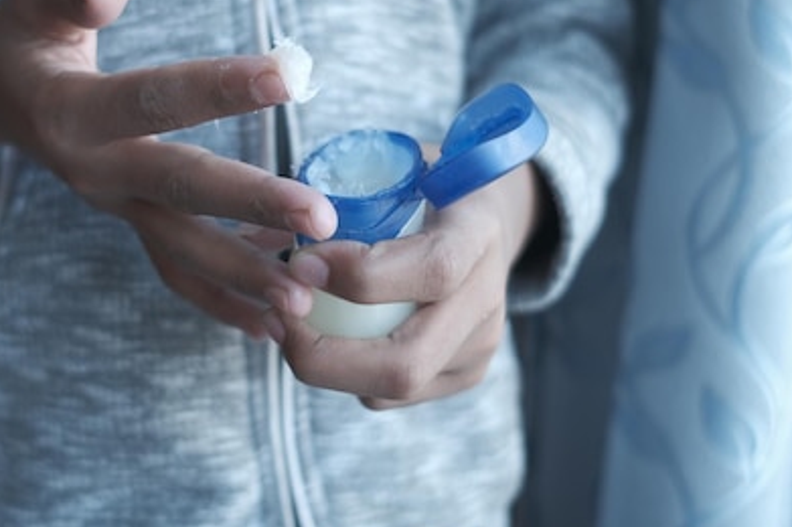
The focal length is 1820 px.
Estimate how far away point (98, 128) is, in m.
0.609
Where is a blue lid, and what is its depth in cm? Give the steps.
Location: (485, 144)
Edge pixels: (426, 197), (531, 100)
Apparent span = sqrt((531 - 426)**2 + (197 - 100)**2) = 143 px
Physical span ~ 4.6 cm
Distance = focal length * physical span / apparent span = 1820 * 4.6 / 143 = 58.5 cm
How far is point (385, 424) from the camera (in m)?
0.728
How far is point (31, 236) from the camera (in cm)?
72.0
